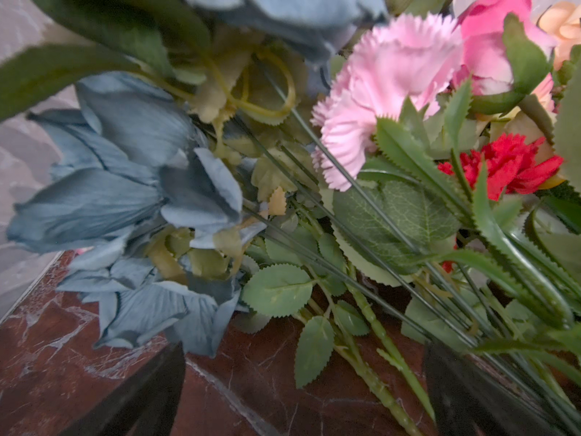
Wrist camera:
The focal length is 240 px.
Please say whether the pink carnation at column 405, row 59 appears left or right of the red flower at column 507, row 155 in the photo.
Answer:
left
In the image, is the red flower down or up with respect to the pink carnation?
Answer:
down
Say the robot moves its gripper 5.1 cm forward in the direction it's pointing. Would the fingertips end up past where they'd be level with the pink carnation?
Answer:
yep
